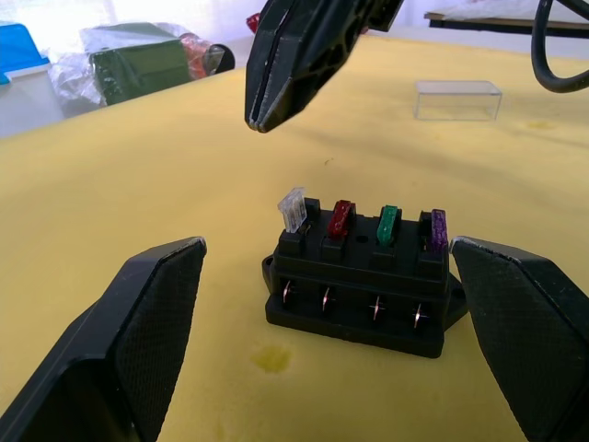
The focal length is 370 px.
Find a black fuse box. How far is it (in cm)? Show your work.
Position in the image: (351, 287)
Endpoints: (353, 341), (379, 217)
Apparent size = √((379 - 353)² + (341 - 217)²) = 127 px
Physical size ≈ 5.0 cm
Distance = focal length · physical size / apparent size = 370 · 5.0 / 127 = 14.6 cm
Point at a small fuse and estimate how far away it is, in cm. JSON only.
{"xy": [293, 209], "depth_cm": 14.7}
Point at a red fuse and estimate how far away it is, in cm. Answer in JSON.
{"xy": [344, 211], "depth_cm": 14.5}
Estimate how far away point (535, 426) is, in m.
0.069
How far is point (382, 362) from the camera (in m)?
0.125
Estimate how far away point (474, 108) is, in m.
0.325
